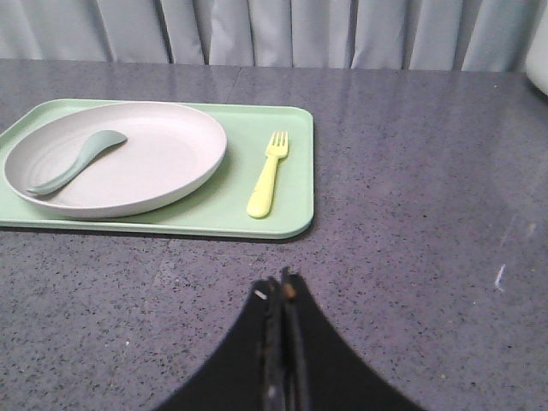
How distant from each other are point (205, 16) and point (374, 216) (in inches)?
19.70

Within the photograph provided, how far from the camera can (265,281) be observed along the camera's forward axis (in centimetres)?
10.3

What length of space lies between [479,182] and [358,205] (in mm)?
141

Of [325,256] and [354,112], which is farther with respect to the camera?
[354,112]

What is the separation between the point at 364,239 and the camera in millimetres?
382

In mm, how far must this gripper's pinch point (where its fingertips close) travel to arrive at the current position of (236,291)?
222

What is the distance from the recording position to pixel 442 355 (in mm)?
287

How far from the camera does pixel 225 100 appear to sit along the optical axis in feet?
2.083

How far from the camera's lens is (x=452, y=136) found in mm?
537

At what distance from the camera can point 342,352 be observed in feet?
0.252

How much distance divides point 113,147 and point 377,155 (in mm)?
313

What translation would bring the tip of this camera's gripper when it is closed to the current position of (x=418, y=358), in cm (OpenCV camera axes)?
(9.6, 7.8, 16.9)

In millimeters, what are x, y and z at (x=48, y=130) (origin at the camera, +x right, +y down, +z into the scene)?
(-260, -76, 496)

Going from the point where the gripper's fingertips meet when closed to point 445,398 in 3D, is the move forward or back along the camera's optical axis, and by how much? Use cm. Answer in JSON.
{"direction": "forward", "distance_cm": 14.7}

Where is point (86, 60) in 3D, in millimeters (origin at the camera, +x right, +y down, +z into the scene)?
(-338, -248, 780)

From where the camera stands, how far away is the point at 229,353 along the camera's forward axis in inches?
3.05

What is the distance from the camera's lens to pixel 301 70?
2.415 feet

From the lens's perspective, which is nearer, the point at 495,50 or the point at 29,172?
the point at 29,172

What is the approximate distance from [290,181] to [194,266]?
0.492 feet

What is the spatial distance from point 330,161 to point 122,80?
1.330ft

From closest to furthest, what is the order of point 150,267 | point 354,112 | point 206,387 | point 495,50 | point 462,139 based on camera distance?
point 206,387 < point 150,267 < point 462,139 < point 354,112 < point 495,50

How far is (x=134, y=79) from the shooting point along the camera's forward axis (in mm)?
703

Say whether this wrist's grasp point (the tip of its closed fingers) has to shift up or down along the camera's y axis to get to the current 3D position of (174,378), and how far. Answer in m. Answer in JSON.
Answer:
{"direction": "down", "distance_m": 0.086}

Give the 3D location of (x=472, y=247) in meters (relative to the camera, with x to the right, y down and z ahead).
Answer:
(0.176, 0.046, 0.371)

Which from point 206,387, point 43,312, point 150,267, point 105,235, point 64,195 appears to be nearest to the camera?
point 206,387

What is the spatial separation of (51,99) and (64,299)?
41.7cm

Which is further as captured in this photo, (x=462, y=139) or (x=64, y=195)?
(x=462, y=139)
